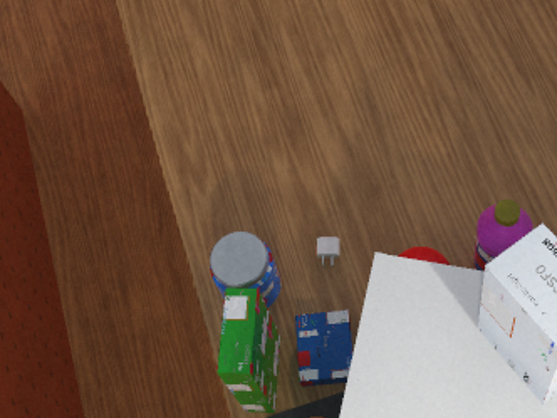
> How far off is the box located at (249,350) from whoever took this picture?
About 1.11 metres.
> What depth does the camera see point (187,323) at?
About 2.01 metres.
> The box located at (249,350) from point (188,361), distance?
About 0.89 metres.
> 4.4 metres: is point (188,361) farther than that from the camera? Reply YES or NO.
NO.
